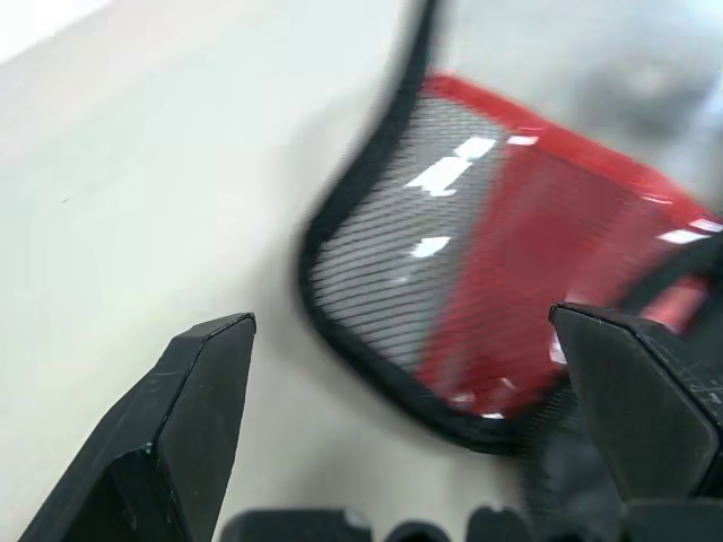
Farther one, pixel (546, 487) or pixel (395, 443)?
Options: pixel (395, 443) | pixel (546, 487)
pixel (395, 443)
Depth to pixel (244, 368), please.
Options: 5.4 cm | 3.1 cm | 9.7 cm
9.7 cm
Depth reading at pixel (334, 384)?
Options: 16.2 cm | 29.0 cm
16.2 cm
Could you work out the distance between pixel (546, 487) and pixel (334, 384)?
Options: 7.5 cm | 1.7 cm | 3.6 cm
7.5 cm
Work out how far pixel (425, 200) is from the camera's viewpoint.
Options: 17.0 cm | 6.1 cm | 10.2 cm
17.0 cm
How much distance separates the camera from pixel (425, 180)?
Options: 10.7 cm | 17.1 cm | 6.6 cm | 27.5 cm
17.1 cm
